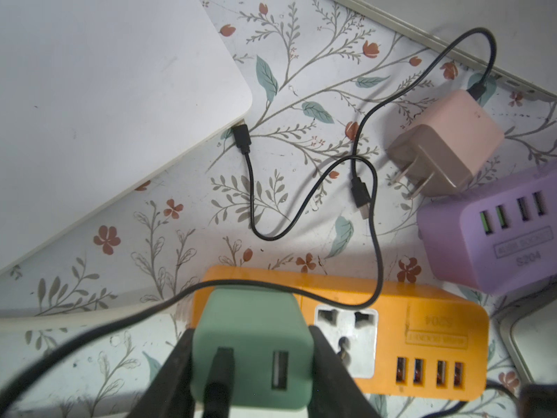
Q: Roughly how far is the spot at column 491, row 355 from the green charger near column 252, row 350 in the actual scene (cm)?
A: 16.9 centimeters
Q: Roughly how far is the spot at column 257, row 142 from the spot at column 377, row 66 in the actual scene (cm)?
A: 8.9 centimeters
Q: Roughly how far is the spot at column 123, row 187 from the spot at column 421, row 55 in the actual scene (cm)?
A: 19.7 centimeters
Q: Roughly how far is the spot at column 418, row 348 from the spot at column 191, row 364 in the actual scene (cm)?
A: 11.1 centimeters
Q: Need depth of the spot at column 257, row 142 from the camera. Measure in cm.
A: 14.5 centimeters
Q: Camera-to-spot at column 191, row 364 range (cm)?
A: 7.6 centimeters
